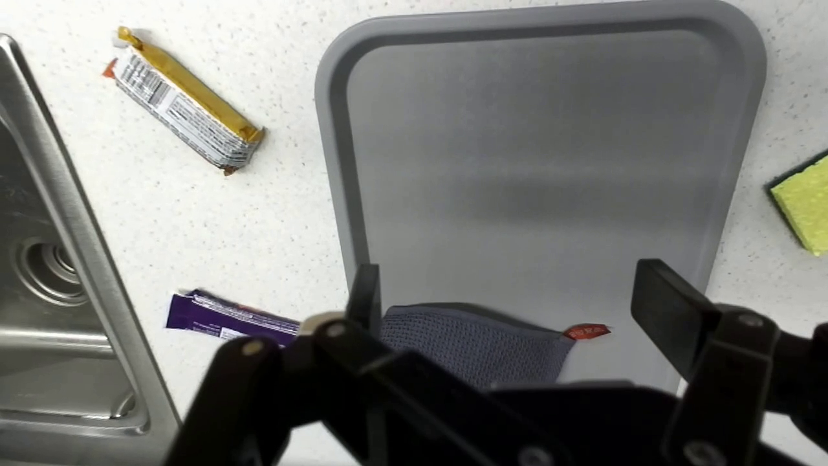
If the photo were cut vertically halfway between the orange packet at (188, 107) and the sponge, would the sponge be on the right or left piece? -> Right
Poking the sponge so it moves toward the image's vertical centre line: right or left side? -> Right
